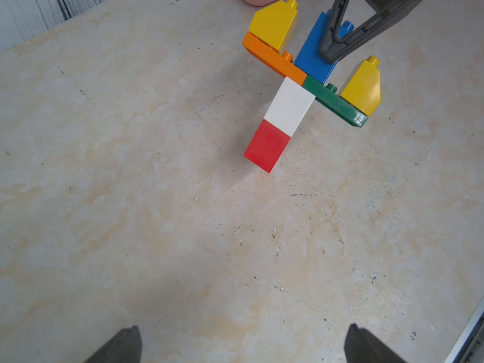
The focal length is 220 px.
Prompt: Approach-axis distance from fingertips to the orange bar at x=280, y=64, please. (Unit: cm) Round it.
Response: 16

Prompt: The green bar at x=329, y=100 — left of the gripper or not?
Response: No

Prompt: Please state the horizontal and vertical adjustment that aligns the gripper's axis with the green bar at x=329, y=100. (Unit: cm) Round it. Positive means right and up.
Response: [+8, +8]

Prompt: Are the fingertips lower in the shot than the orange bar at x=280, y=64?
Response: Yes

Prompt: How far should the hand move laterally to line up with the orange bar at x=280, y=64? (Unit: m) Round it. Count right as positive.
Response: +0.04

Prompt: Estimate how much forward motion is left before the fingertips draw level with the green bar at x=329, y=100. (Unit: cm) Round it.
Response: 15

